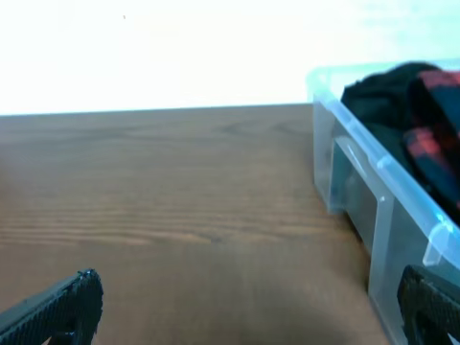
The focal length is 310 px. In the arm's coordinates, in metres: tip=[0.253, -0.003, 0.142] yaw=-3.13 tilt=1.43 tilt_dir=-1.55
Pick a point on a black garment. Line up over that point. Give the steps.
Black garment: pixel (374, 99)
Where the gripper would land: below the image
Gap right in the image ≈ 0.137 m
Gap up in the image ≈ 0.259 m
Image right, in the arm's axes = (cos(yaw), sin(yaw)) = (cos(-3.13), sin(-3.13)) = (-1.000, -0.012)
Image up, in the arm's axes = (-sin(yaw), cos(yaw)) = (0.012, -1.000)
Move = gap right × image right + gap up × image up = 0.137 × (-1.000, -0.012) + 0.259 × (0.012, -1.000) = (-0.134, -0.261) m
New position = tip + move = (0.253, -0.003) + (-0.134, -0.261) = (0.119, -0.264) m
Length of the move = √((-0.134)² + (-0.261)²) = 0.293 m
Lined up already (within 0.02 m)? 0.293 ≥ 0.02, so no
